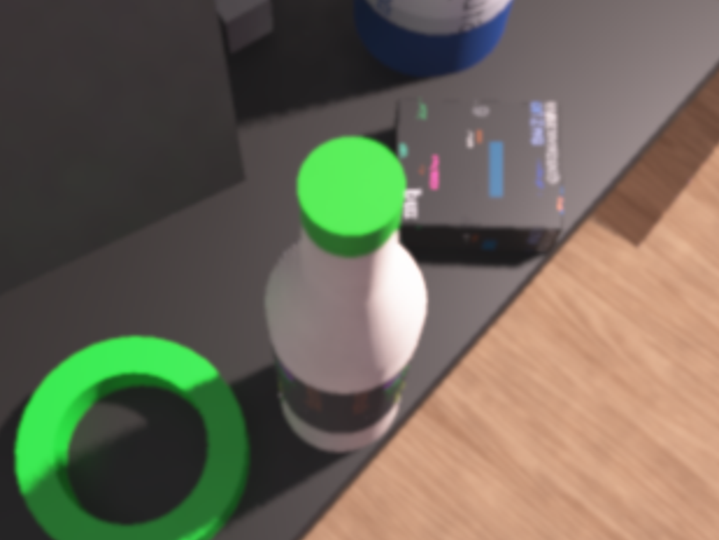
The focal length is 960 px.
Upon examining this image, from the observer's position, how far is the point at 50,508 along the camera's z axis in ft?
1.44

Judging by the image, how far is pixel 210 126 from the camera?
46.8 cm

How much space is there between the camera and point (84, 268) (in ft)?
1.68

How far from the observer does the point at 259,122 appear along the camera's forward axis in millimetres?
547

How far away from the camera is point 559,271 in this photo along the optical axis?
146.3cm

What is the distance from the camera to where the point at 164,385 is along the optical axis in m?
0.48

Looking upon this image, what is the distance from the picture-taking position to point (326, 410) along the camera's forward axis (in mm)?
401

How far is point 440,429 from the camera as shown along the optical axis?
1.37 m
